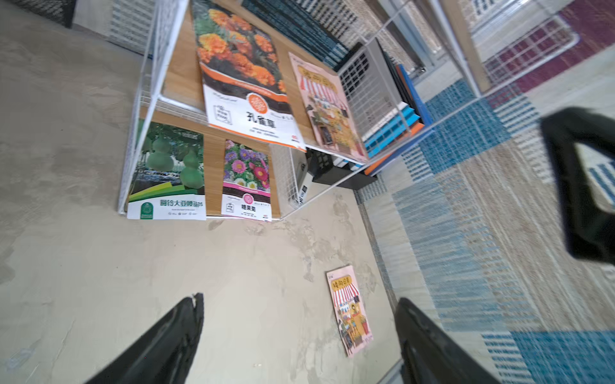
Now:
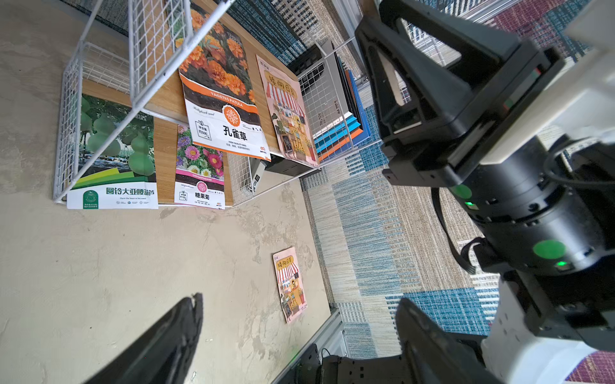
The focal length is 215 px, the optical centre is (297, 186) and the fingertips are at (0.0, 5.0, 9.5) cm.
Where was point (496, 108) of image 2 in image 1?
out of view
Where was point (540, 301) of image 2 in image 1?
out of view
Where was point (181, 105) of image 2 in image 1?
[200, 92]
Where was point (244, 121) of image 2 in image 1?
[272, 109]
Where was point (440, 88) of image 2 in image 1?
out of view
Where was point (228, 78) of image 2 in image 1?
[255, 69]
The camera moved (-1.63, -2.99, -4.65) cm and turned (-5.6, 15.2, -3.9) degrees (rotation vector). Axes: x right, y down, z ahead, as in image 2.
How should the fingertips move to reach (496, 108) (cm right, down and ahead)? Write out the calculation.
In image 1: out of view, so can't triangulate
Estimated depth: about 12.0 cm
Right of the camera: about 11.2 cm
Down from the camera: about -4.1 cm
From the fingertips = (right, down, depth) - fingertips = (11.2, -4.1, 12.0) - (0.0, 5.0, 9.5) = (11.2, -9.1, 2.5) cm
Is that point where the fingertips would close? no
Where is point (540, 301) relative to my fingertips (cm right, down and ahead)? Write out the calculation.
In image 1: out of view, so can't triangulate
Estimated depth: about 17.9 cm
Right of the camera: about 20.3 cm
Down from the camera: about 9.0 cm
From the fingertips = (right, down, depth) - fingertips = (20.3, 9.0, 17.9) - (0.0, 5.0, 9.5) = (20.3, 4.0, 8.4) cm
Is that point where the fingertips would close? no
